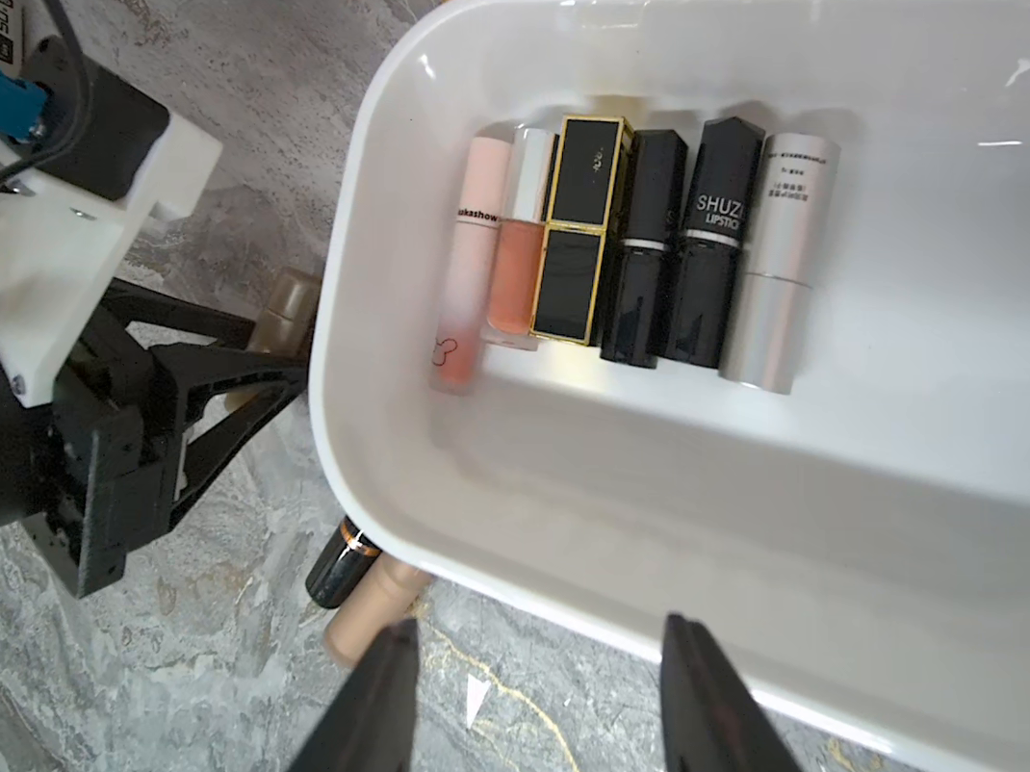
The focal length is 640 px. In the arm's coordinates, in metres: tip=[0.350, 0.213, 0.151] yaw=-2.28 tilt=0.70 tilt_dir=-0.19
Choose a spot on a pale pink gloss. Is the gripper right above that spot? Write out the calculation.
Pale pink gloss: at (483, 180)
Going straight down, the gripper lands at: (718, 511)
Offset right in the picture: about -0.080 m
Offset up in the picture: about 0.110 m
Picture right, in the arm's axes = (cos(yaw), sin(yaw)) = (cos(-2.28), sin(-2.28)) = (-0.651, -0.759)
Picture up, in the arm's axes = (-sin(yaw), cos(yaw)) = (0.759, -0.651)
Move = offset right * picture right + offset up * picture up = -0.080 * (-0.651, -0.759) + 0.110 * (0.759, -0.651) = (0.136, -0.011) m
Target = tip + move = (0.350, 0.213) + (0.136, -0.011) = (0.486, 0.202) m
Length of the move = sqrt(0.136^2 + (-0.011)^2) = 0.136 m
Lined up (within 0.02 m)? 0.136 >= 0.02, so no
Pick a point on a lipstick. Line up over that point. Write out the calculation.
Lipstick: at (733, 141)
Going straight down, the gripper lands at: (718, 511)
Offset right in the picture: about 0.012 m
Offset up in the picture: about 0.112 m
Picture right, in the arm's axes = (cos(yaw), sin(yaw)) = (cos(-2.28), sin(-2.28)) = (-0.651, -0.759)
Picture up, in the arm's axes = (-sin(yaw), cos(yaw)) = (0.759, -0.651)
Move = offset right * picture right + offset up * picture up = 0.012 * (-0.651, -0.759) + 0.112 * (0.759, -0.651) = (0.077, -0.082) m
Target = tip + move = (0.350, 0.213) + (0.077, -0.082) = (0.427, 0.131) m
Length of the move = sqrt(0.077^2 + (-0.082)^2) = 0.112 m
Lined up already (within 0.02 m)? 0.112 >= 0.02, so no
